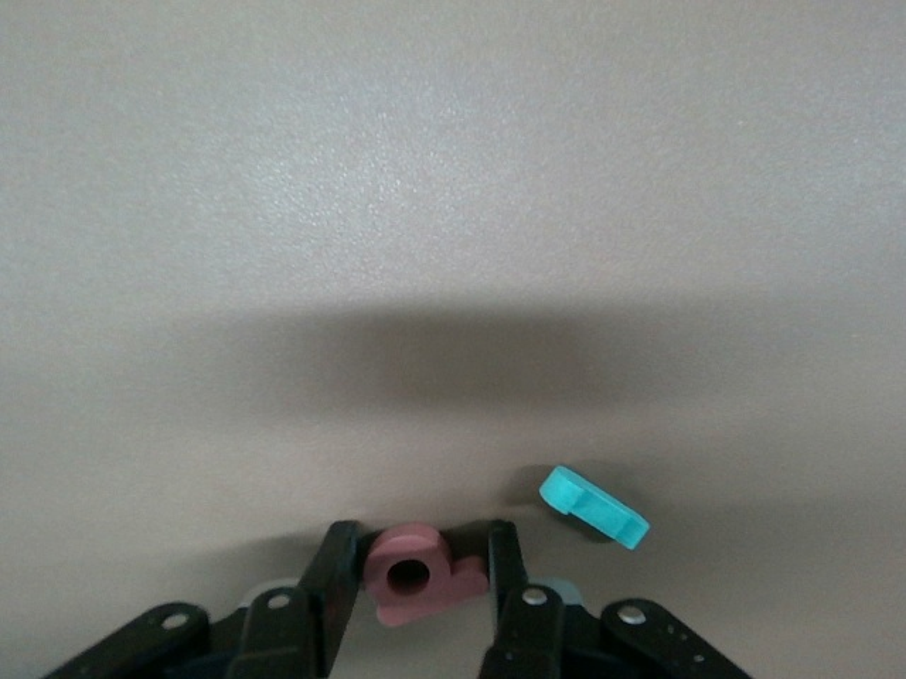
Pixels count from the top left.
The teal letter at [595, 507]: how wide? 1.0 cm
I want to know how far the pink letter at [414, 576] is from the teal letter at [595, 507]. 5.5 cm
